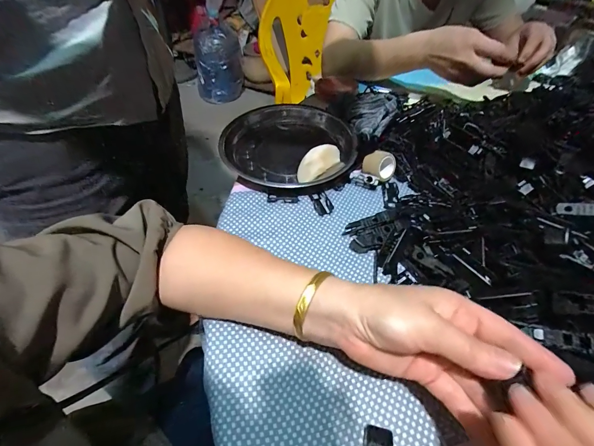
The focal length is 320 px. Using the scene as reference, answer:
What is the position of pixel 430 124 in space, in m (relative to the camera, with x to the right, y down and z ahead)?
(0.181, -0.133, 0.435)

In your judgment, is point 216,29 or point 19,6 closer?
point 19,6

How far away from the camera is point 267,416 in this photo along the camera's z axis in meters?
0.245

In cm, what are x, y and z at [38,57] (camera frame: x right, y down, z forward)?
(-27.2, -17.4, 33.8)

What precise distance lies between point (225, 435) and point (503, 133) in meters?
0.468

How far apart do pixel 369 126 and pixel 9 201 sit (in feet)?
1.526

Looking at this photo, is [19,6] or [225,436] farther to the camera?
[19,6]

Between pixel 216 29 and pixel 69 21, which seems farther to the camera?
pixel 216 29

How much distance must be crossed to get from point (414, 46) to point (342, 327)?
21.48 inches

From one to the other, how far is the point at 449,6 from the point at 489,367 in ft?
3.038

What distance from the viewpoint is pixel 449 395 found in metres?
0.209

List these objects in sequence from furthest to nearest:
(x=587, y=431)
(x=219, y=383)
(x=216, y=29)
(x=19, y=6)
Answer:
(x=216, y=29), (x=19, y=6), (x=219, y=383), (x=587, y=431)

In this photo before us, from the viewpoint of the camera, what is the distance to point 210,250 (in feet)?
0.943

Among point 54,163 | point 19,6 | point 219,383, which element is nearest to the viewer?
point 219,383

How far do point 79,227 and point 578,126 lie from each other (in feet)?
1.834

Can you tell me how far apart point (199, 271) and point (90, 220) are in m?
0.096

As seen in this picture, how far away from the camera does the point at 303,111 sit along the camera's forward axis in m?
0.493

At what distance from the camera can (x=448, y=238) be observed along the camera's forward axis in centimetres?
31.7

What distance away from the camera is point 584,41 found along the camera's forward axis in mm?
704

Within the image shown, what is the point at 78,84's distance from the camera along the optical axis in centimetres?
36.9

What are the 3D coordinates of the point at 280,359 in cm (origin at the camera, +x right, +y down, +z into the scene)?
(-1.4, 11.5, 27.3)

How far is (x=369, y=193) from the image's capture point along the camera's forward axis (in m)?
0.418

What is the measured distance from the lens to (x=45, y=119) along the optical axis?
36.4 cm
